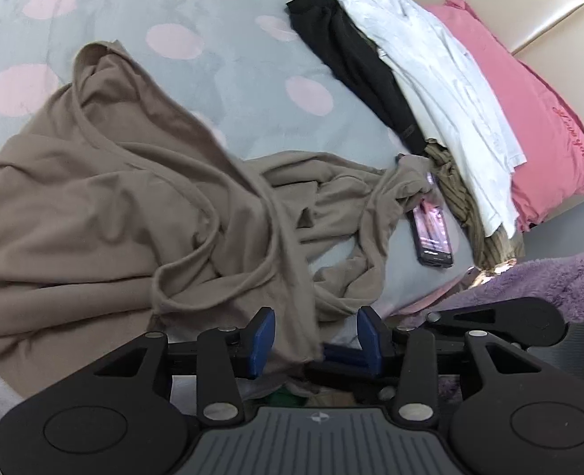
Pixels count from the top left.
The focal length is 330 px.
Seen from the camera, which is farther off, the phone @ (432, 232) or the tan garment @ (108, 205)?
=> The phone.
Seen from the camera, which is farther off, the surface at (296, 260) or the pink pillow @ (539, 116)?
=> The pink pillow @ (539, 116).
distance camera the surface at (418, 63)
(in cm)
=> Approximately 53.5 cm.
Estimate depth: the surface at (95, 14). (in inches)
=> It's roughly 10.7 in from the lens.
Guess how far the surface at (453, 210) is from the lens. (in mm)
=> The surface at (453, 210) sits about 462 mm away.
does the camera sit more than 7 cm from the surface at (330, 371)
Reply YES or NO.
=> YES
